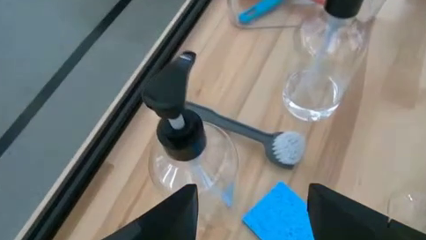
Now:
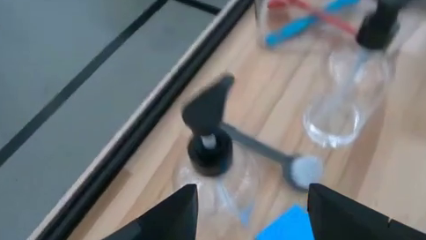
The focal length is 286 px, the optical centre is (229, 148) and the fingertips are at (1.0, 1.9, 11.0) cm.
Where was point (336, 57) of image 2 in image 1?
[307, 29]
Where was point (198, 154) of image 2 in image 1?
[168, 138]
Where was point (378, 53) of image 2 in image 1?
[349, 20]
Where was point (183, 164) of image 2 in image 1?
[157, 150]
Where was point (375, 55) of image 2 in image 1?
[346, 23]
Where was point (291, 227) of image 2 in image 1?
[278, 205]
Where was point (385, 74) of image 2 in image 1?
[358, 42]
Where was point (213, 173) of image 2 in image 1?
[187, 156]
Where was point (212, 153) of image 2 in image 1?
[182, 134]
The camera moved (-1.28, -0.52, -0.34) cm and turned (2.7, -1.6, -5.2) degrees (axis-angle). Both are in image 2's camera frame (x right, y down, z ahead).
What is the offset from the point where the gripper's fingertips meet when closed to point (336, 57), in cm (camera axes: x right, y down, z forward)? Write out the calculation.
In image 1: (307, 29)
Lens distortion: small
With the camera's turn undone = (307, 29) rotated by (-2.7, 1.6, 5.2) degrees = (324, 51)
Disparity in x = 324 - 336 = -12 px
Pixels from centre = 324 - 229 = 95 px
Depth = (focal length × move right - pixels from centre × move ahead) / disparity = (286 × (-1.28) - 95 × (-0.34)) / (-12) = (-366.08 - (-32.3)) / (-12) = -333.78 / (-12) = 27.8 cm
Right of the camera = (x - centre x) × depth / focal length = (336 - 229) × 27.8 / 286 = 10.4 cm
Down from the camera = (y - centre y) × depth / focal length = (57 - 148) × 27.8 / 286 = -8.8 cm
From the fingertips = (right, down, depth) - fingertips = (10.4, -8.8, 27.8) - (1.0, 1.9, 11.0) = (9.4, -10.7, 16.8) cm
Between the fingers? no
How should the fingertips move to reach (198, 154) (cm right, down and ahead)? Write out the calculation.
In image 1: (168, 138)
Lens distortion: small
With the camera's turn undone = (168, 138) rotated by (-2.7, 1.6, 5.2) degrees = (177, 146)
Disparity in x = 177 - 198 = -21 px
Pixels from centre = 177 - 229 = -52 px
Depth = (focal length × move right - pixels from centre × move ahead) / disparity = (286 × (-1.28) - (-52) × (-0.34)) / (-21) = (-366.08 - 17.68) / (-21) = -383.76 / (-21) = 18.3 cm
Right of the camera = (x - centre x) × depth / focal length = (198 - 229) × 18.3 / 286 = -2.0 cm
Down from the camera = (y - centre y) × depth / focal length = (154 - 148) × 18.3 / 286 = 0.4 cm
From the fingertips = (right, down, depth) - fingertips = (-2.0, 0.4, 18.3) - (1.0, 1.9, 11.0) = (-3.0, -1.5, 7.3) cm
Between the fingers? no
